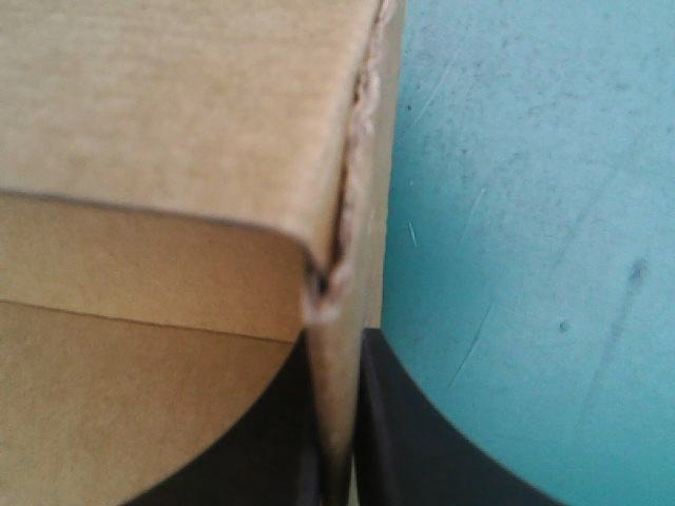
Depth-wise, of the point at 418,483 and the point at 649,414, the nearer is the point at 418,483.
In camera coordinates, the point at 259,454 has a depth of 7.0 cm.
The camera sees the point at 527,359 at a depth of 23.0 cm.
Of the pair the point at 582,99 and the point at 473,467, the one farther out is the point at 582,99.
